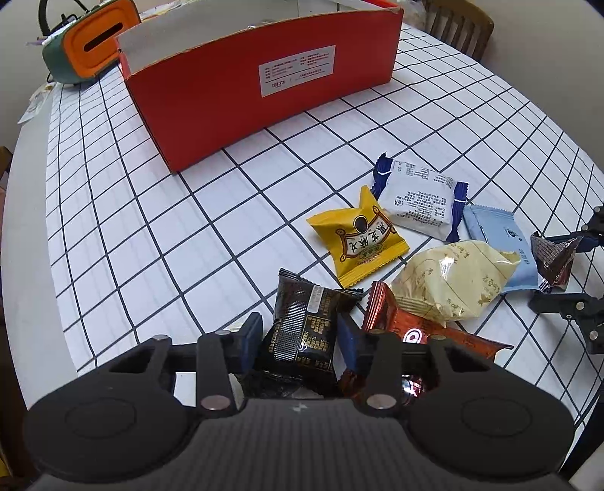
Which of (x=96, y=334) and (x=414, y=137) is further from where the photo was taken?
(x=414, y=137)

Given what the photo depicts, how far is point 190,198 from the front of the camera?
228 millimetres

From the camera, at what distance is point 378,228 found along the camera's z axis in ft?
0.605

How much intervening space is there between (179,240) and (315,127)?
0.167m

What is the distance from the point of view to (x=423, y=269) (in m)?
0.144

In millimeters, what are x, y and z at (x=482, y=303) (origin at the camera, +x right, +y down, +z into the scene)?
(107, 31, 138)

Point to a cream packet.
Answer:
(453, 283)

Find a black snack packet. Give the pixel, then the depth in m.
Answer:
(302, 321), 0.137 m

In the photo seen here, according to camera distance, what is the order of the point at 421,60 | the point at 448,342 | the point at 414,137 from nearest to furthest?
1. the point at 448,342
2. the point at 414,137
3. the point at 421,60

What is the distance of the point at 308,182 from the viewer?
0.755ft

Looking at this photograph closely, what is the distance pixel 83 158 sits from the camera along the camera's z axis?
0.270m

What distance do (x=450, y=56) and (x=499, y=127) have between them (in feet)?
0.655

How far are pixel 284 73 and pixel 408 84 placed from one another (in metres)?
0.184

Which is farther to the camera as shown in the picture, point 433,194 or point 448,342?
point 433,194

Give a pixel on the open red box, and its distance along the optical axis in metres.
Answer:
[263,94], 0.223 metres

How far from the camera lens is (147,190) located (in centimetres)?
23.7

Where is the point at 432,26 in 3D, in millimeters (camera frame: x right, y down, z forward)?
(534, -901, 767)

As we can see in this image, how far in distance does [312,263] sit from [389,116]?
0.189 metres

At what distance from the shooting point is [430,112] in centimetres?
27.2

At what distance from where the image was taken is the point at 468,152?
24.4cm
